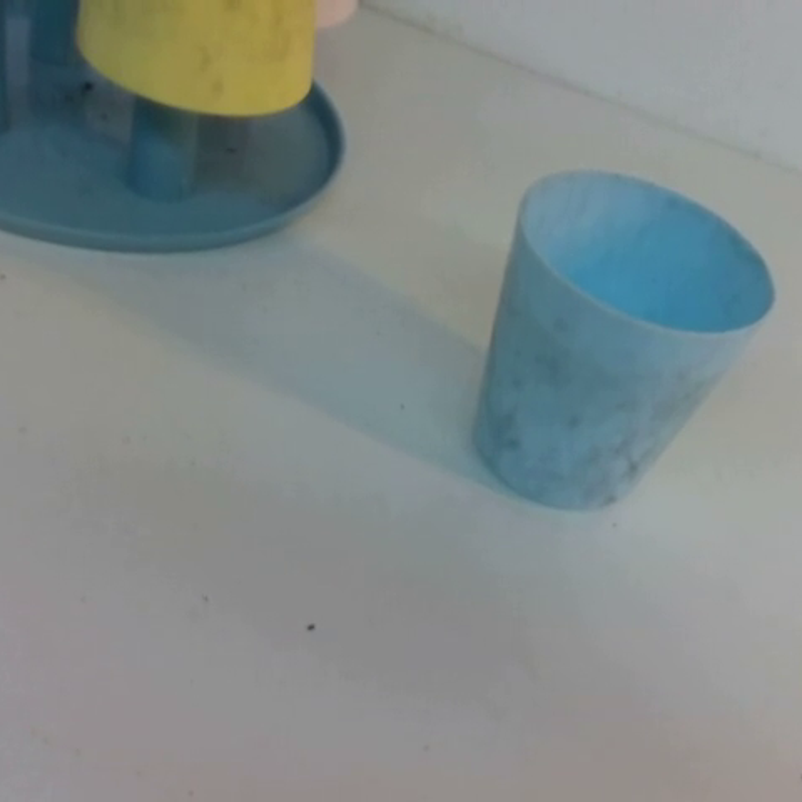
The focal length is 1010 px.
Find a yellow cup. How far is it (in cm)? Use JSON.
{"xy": [214, 57], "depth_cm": 31.0}
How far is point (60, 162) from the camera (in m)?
0.37
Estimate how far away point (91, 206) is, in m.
0.36
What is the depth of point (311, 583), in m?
0.27
